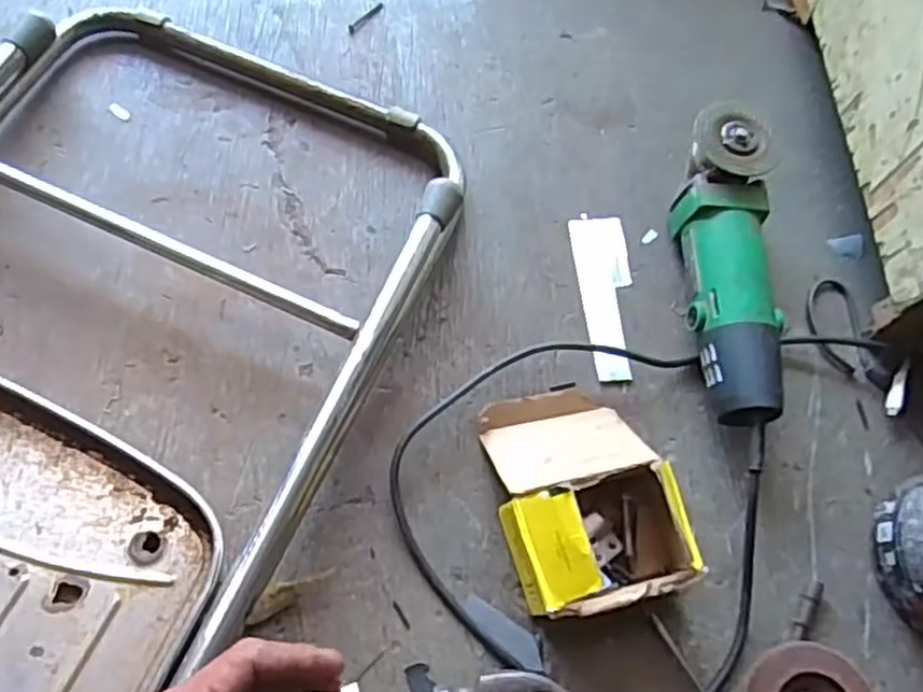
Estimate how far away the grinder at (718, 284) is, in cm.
61.3
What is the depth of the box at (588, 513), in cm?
54.0
